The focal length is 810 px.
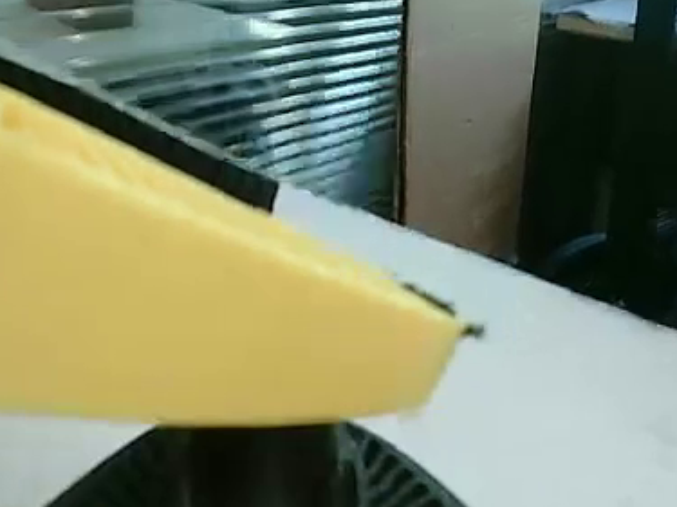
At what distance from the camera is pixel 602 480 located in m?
0.314

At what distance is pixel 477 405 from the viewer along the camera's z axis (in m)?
0.351

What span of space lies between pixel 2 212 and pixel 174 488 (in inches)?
2.17

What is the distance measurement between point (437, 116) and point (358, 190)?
0.193m

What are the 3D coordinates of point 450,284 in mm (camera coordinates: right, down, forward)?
(64, 18, 468)

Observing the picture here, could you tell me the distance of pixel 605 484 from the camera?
31.2 centimetres

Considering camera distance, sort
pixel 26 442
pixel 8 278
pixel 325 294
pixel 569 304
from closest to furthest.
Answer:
pixel 8 278, pixel 325 294, pixel 26 442, pixel 569 304

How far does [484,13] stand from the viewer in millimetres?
1457

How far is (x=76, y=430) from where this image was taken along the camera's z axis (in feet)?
1.032

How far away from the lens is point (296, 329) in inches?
3.65

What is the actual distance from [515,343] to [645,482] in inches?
4.10

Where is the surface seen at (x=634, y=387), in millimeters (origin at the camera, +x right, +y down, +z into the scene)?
(137, 62, 383)

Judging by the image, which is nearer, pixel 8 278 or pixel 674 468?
pixel 8 278

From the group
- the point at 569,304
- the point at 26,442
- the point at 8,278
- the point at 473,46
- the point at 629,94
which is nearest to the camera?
the point at 8,278

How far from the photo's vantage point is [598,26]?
5.156ft

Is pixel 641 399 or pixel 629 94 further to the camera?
pixel 629 94

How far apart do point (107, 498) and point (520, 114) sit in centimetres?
159.4

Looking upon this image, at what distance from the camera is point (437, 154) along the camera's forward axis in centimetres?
150.8

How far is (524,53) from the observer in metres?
1.564

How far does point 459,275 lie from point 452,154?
3.543ft

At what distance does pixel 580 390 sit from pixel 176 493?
0.967 ft

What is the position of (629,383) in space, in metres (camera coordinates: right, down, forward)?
(0.135, 0.061, 0.384)
